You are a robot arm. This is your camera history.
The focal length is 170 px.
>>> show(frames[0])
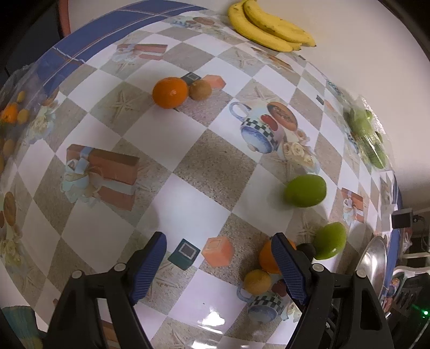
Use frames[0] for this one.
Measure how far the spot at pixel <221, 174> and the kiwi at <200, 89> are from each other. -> Approximately 97 mm.
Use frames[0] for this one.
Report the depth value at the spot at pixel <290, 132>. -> Somewhere near 200 mm.
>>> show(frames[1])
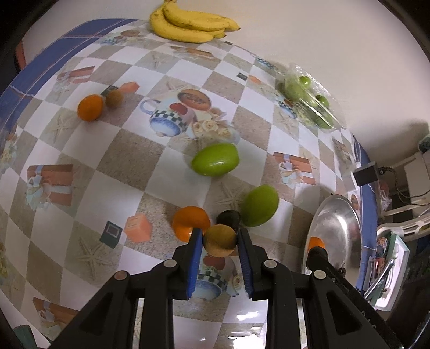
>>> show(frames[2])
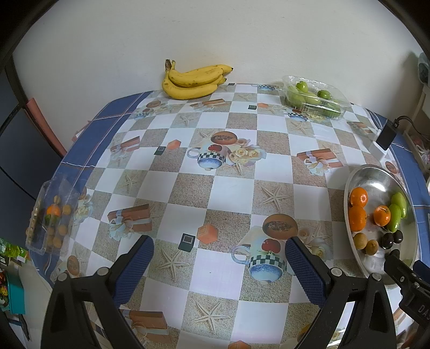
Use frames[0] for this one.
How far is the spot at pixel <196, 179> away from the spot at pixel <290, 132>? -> I'd say 144 mm.
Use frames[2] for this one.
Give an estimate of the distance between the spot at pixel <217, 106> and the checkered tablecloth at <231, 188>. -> My estimate is 248 mm.
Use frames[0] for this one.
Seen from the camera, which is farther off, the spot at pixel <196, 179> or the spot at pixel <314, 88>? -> the spot at pixel <314, 88>
